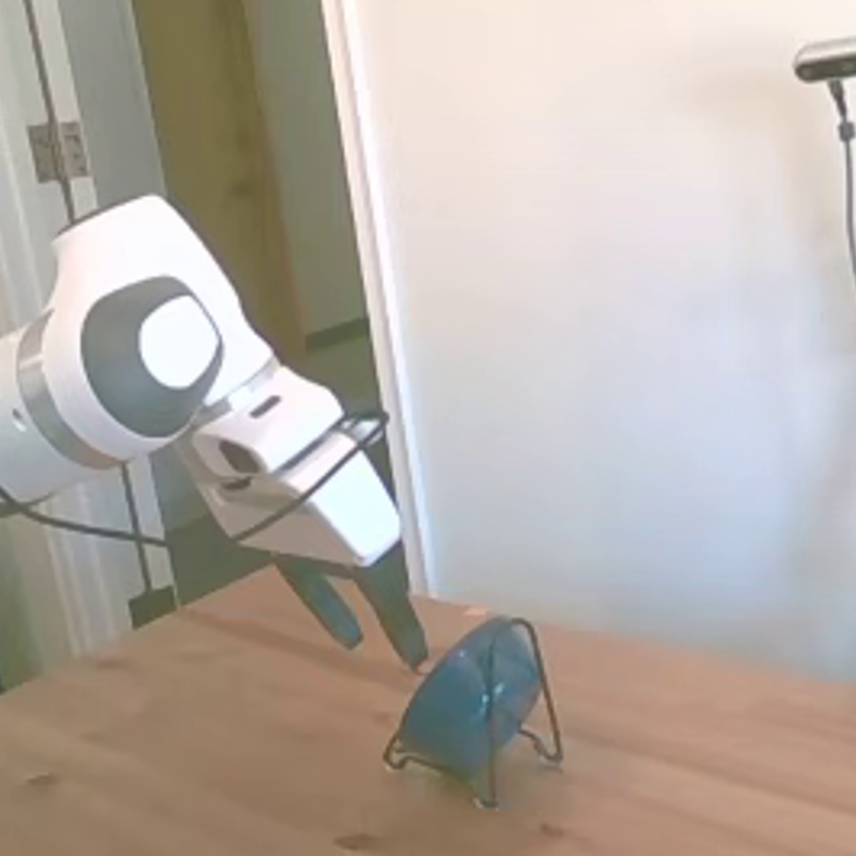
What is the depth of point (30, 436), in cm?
69.8
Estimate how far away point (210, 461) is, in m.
0.787
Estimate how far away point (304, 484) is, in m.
0.750
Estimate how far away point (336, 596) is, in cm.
90.9
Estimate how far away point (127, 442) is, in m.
0.694
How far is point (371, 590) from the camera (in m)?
0.812
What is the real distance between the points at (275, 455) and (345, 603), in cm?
20.3
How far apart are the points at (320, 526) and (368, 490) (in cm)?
4.1
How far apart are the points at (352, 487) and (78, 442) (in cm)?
16.2
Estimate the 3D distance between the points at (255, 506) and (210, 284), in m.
0.160
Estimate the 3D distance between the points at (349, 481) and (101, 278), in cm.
18.5
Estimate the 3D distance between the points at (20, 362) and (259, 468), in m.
0.148
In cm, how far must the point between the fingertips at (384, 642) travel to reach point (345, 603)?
4.7
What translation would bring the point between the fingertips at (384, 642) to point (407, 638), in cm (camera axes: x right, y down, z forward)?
1.8, -1.0, -4.8
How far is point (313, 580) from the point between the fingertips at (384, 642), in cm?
6.7
